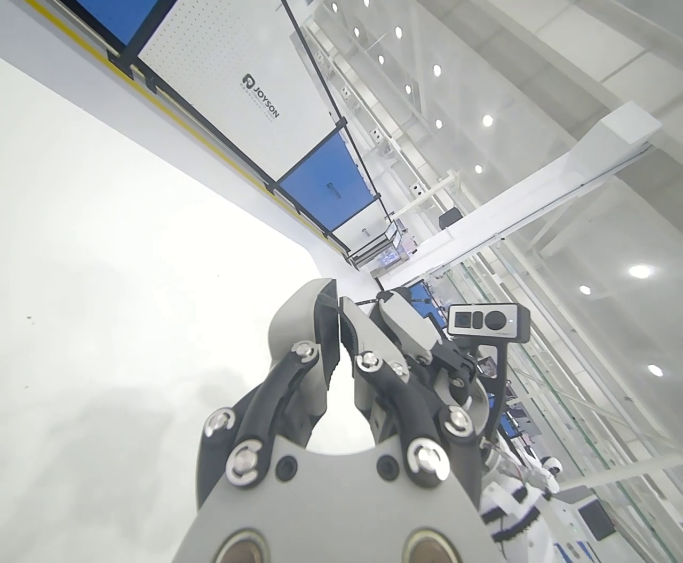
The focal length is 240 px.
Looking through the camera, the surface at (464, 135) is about 398 centimetres away.
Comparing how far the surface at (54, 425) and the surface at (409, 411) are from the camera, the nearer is the surface at (409, 411).
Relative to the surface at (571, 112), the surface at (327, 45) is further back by 189 centimetres.
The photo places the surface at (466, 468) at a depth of 6 centimetres.
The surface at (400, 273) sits 369 centimetres from the camera.
